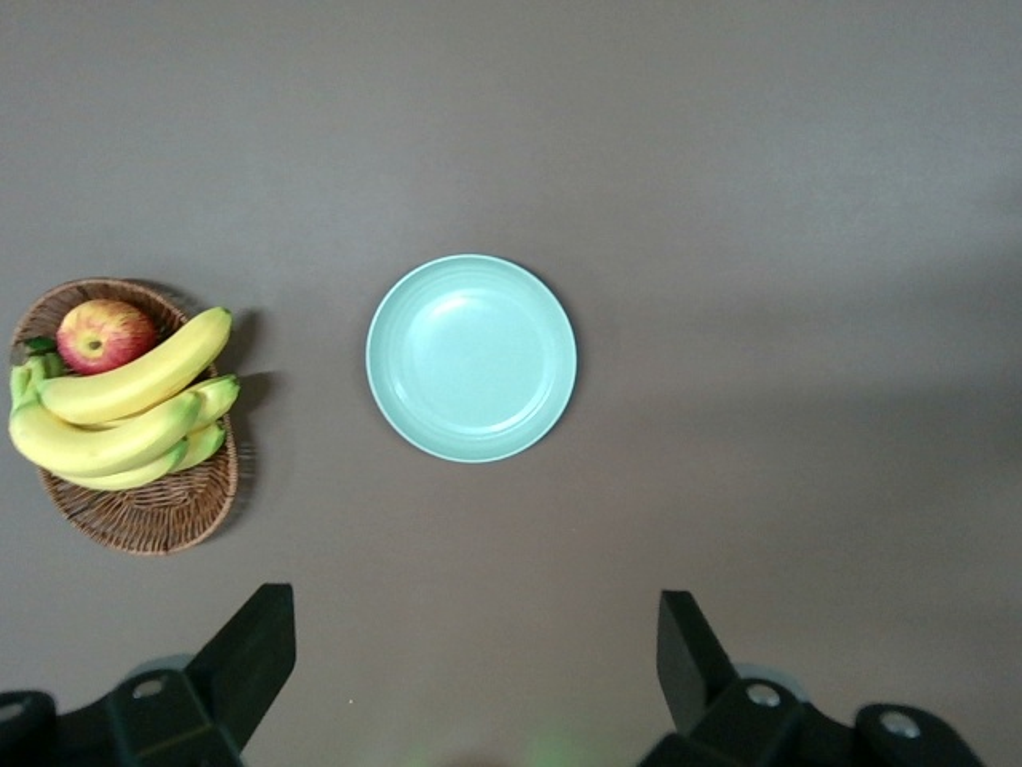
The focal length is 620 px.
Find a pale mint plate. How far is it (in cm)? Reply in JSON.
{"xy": [471, 360], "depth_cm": 60.5}
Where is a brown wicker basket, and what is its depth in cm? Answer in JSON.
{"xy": [142, 518], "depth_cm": 64.3}
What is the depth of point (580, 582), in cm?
65.4
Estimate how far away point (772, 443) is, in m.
0.615
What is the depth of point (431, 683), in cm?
68.6
